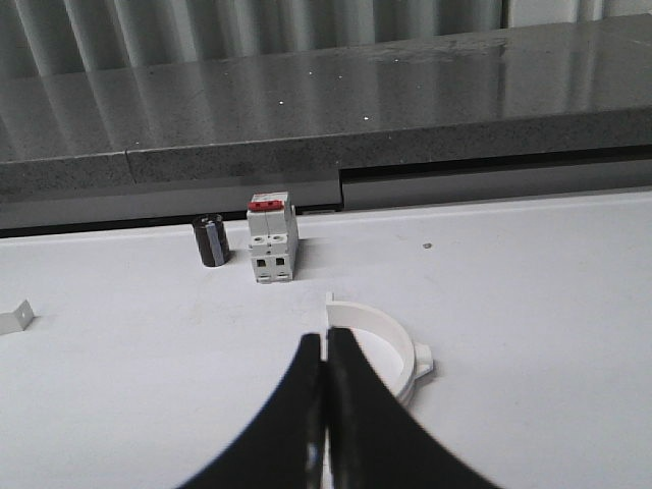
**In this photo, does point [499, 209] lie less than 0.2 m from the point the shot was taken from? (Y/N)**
N.

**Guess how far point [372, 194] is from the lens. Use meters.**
Roughly 0.57 m.

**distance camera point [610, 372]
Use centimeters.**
Roughly 33 cm.

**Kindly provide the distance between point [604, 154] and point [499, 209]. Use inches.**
Roughly 5 in.

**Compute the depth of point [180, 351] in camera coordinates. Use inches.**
Roughly 16 in.

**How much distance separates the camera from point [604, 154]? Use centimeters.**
Roughly 54 cm.

